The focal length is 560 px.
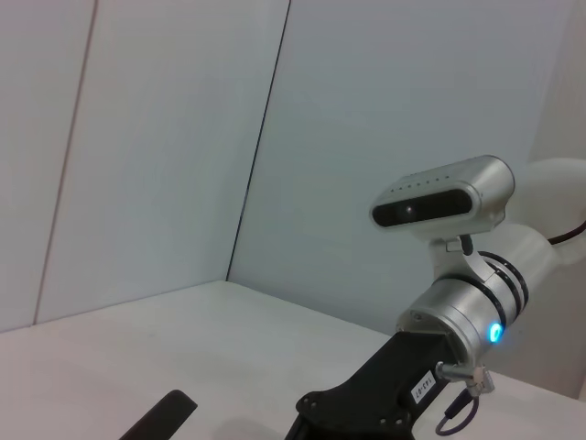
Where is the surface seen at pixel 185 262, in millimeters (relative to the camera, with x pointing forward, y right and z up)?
(777, -141, -56)

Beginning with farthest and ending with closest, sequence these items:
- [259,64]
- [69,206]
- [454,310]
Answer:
[259,64] > [69,206] > [454,310]

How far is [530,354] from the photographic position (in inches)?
35.31

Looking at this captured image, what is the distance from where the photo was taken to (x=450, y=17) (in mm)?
808

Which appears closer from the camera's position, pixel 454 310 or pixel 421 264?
pixel 454 310

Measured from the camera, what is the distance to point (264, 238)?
902mm

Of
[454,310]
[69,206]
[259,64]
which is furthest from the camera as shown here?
[259,64]

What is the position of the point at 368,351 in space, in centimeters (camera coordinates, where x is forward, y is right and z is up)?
(71.3, 10.4, -16.5)

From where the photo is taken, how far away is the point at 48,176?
495 mm

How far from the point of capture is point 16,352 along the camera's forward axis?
474mm

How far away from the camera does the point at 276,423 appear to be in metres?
0.463

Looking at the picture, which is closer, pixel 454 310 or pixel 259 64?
pixel 454 310

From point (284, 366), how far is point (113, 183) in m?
0.261

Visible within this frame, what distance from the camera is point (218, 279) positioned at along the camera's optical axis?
894mm

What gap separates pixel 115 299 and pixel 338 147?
1.334ft

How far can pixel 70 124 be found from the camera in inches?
19.74

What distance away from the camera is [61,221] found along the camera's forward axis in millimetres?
527

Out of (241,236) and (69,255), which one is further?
(241,236)

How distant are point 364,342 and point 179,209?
303 millimetres

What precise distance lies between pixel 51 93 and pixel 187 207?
0.288m

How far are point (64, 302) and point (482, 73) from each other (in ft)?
2.073

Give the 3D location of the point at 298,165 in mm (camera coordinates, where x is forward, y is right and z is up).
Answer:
(880, 17, 90)

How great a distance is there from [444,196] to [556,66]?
1.831 ft
